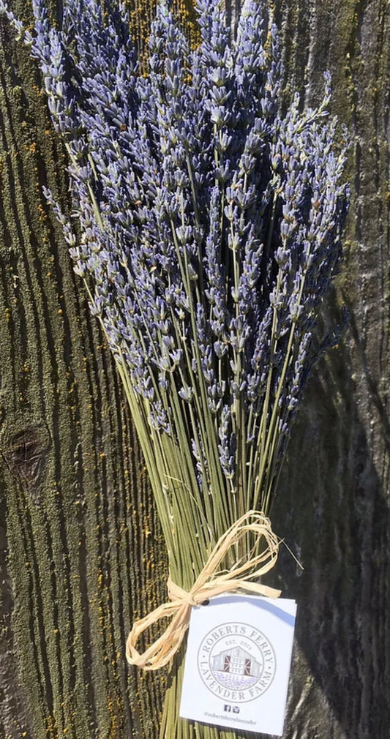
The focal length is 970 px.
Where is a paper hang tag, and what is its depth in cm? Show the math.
Position in the image: (238, 662)
Endpoints: (230, 727), (250, 595)
Size in pixels = sqrt((250 - 230)**2 + (727 - 595)**2) = 134 px
Actual size ~ 6.9 cm
Distance from the camera = focal length * actual size / size in pixels = 970 * 6.9 / 134 = 49.9 cm
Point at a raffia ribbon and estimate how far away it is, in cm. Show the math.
Position in the image: (208, 589)
Endpoints: (131, 663), (271, 528)
Size in pixels = sqrt((271 - 131)**2 + (663 - 528)**2) = 194 px
Actual size ~ 10.3 cm
Distance from the camera = focal length * actual size / size in pixels = 970 * 10.3 / 194 = 51.5 cm
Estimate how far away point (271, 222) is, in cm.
51.3
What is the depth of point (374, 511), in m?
0.651
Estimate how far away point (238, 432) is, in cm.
50.6
